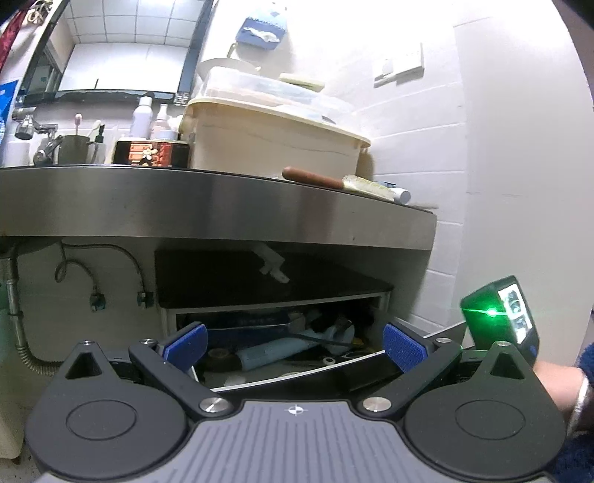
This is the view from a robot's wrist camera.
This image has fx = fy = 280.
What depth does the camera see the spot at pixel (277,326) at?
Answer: 0.498 m
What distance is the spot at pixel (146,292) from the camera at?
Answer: 0.714 m
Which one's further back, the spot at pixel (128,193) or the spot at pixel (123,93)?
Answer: The spot at pixel (123,93)
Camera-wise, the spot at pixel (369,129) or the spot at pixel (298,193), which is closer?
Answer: The spot at pixel (298,193)
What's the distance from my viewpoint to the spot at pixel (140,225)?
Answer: 0.253 m
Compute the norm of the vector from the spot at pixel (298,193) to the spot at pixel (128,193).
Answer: 0.199 m
